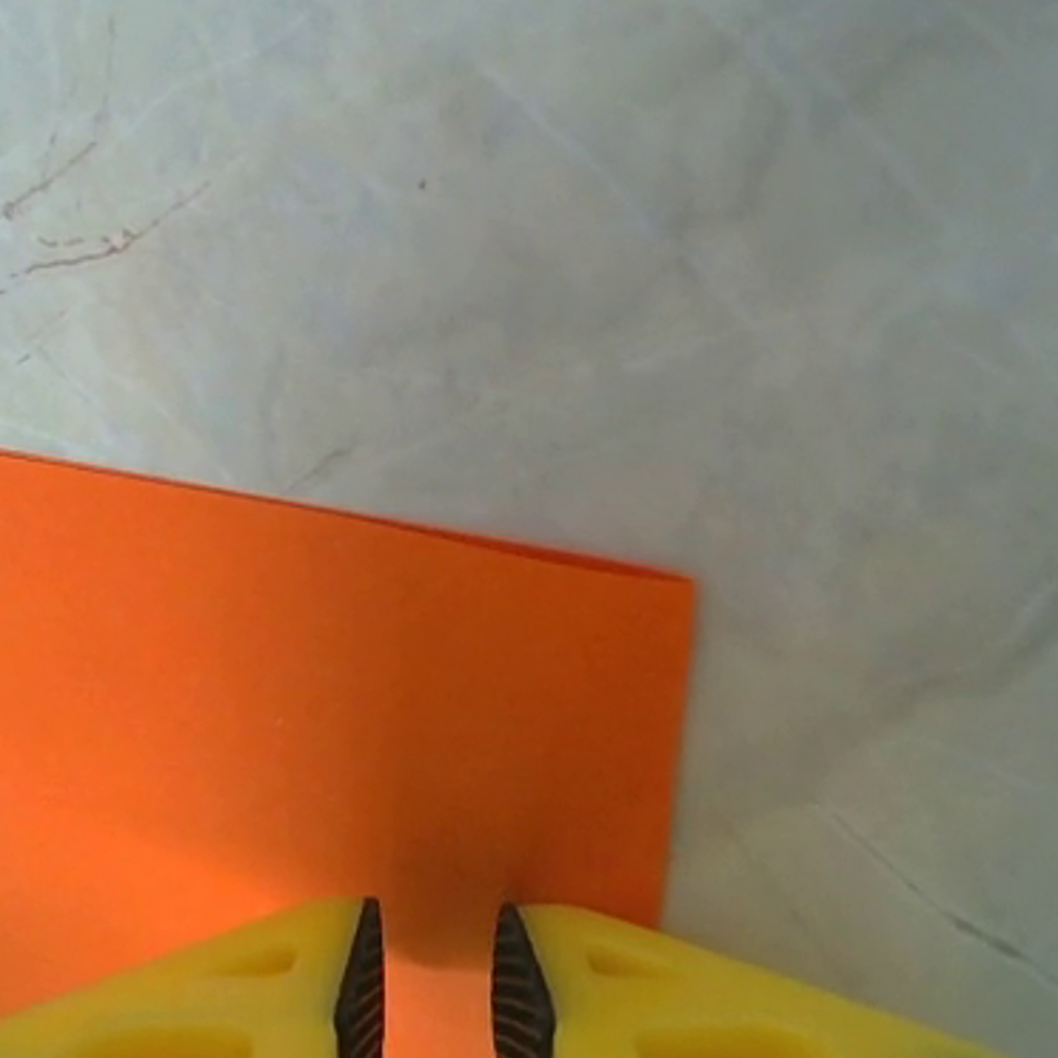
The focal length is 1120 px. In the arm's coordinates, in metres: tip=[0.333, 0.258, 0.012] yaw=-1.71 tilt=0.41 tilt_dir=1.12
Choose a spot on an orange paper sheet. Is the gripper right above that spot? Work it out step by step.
Orange paper sheet: pixel (115, 717)
Going straight down, the gripper lands at: (454, 942)
Gap right in the picture ≈ -0.033 m
Gap up in the picture ≈ 0.015 m
Picture right, in the arm's axes = (cos(yaw), sin(yaw)) = (cos(-1.71), sin(-1.71)) = (-0.139, -0.990)
Picture up, in the arm's axes = (-sin(yaw), cos(yaw)) = (0.990, -0.139)
Move = gap right · picture right + gap up · picture up = -0.033 · (-0.139, -0.990) + 0.015 · (0.990, -0.139) = (0.019, 0.031) m
Target = tip + move = (0.333, 0.258) + (0.019, 0.031) = (0.352, 0.289) m
Length of the move = √(0.019² + 0.031²) = 0.036 m
Lined up (within 0.02 m)? 0.036 ≥ 0.02, so no
